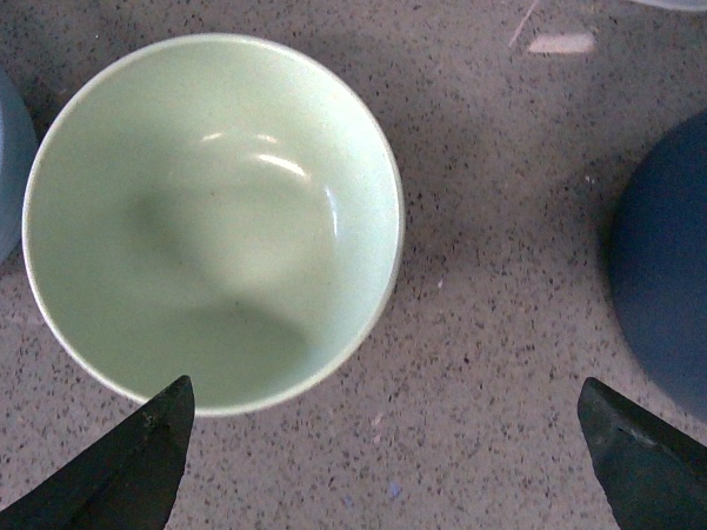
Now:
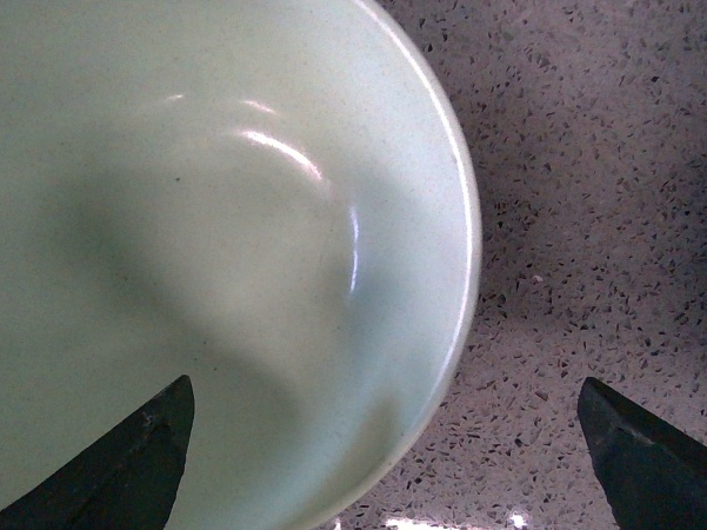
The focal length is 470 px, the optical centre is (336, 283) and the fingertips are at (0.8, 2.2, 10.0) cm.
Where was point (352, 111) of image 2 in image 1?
[325, 137]
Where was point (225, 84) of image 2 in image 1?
[242, 126]
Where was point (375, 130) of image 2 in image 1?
[339, 144]
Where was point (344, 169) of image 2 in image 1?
[324, 176]
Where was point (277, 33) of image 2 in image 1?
[274, 91]
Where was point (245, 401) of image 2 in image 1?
[268, 338]
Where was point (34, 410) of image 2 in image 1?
[130, 344]
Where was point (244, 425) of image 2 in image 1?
[268, 350]
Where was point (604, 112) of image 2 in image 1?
[500, 125]
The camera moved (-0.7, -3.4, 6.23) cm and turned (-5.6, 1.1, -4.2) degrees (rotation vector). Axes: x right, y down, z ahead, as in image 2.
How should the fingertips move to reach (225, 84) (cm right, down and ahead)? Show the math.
Match in image 1: (242, 126)
Lens distortion: small
Corrected for the turn = (242, 126) rotated by (5.6, -1.1, 4.2) degrees = (243, 65)
Shift in y = 65 − 84 = -19 px
Pixels from centre = 65 − 283 = -218 px
Depth = (focal length × move down − pixels from centre × move ahead) ÷ shift = (470 × (-3.4) − (-218) × 6.23) ÷ (-19) = (-1598 − (-1358.14)) ÷ (-19) = -239.86 ÷ (-19) = 12.6 cm
Right of the camera = (x − centre x) × depth ÷ focal length = (225 − 336) × 12.6 ÷ 470 = -3.0 cm
Down from the camera = (y − centre y) × depth ÷ focal length = (84 − 283) × 12.6 ÷ 470 = -5.3 cm
Offset = (right, down, depth) − fingertips = (-3.0, -5.3, 12.6) − (0.8, 2.2, 10.0) = (-3.8, -7.5, 2.6) cm
Between the fingers? no
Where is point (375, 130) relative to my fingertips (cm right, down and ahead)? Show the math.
Match in image 1: (339, 144)
Lens distortion: small
Corrected for the turn = (339, 144) rotated by (5.6, -1.1, 4.2) degrees = (342, 93)
Shift in y = 93 − 130 = -37 px
Pixels from centre = 93 − 283 = -190 px
Depth = (focal length × move down − pixels from centre × move ahead) ÷ shift = (470 × (-3.4) − (-190) × 6.23) ÷ (-37) = (-1598 − (-1183.7)) ÷ (-37) = -414.3 ÷ (-37) = 11.2 cm
Right of the camera = (x − centre x) × depth ÷ focal length = (375 − 336) × 11.2 ÷ 470 = 0.9 cm
Down from the camera = (y − centre y) × depth ÷ focal length = (130 − 283) × 11.2 ÷ 470 = -3.6 cm
Offset = (right, down, depth) − fingertips = (0.9, -3.6, 11.2) − (0.8, 2.2, 10.0) = (0.1, -5.8, 1.2) cm
Between the fingers? no
